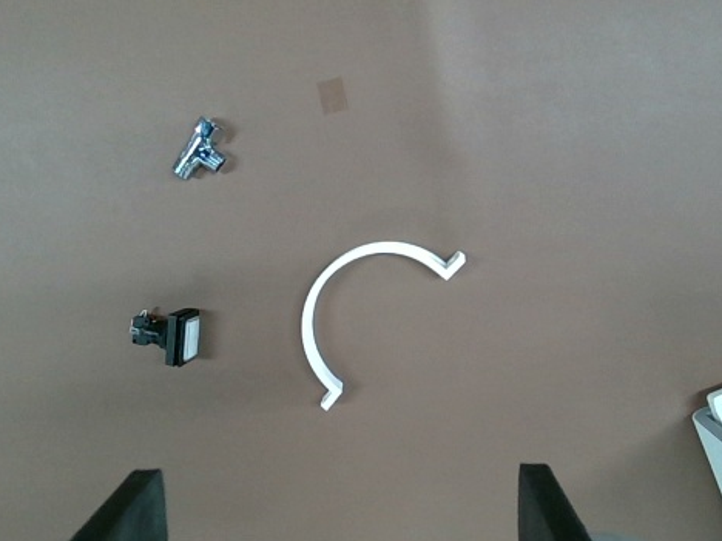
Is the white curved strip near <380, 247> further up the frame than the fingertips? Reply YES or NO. YES
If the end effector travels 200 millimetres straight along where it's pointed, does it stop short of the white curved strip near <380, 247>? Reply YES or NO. YES
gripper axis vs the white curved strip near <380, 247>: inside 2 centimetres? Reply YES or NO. NO
